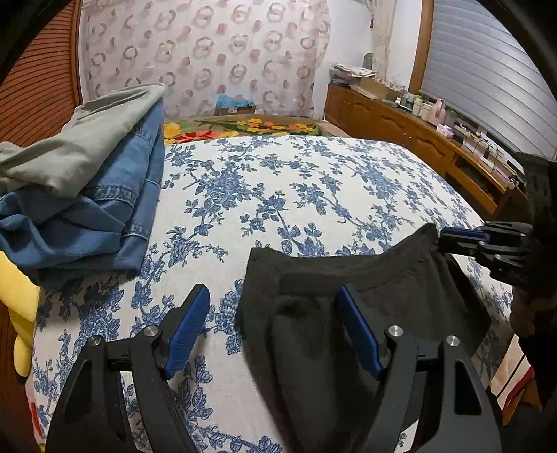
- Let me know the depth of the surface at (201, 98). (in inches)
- It's roughly 59.3 in from the lens.
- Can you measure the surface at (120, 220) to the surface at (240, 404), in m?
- 0.142 m
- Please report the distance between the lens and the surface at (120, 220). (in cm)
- It's 12.5 cm away.
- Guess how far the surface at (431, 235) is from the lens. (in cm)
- The depth is 18.1 cm.
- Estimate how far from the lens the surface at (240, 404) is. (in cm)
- It's roughly 9.3 cm from the lens.
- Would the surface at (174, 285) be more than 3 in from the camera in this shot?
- yes
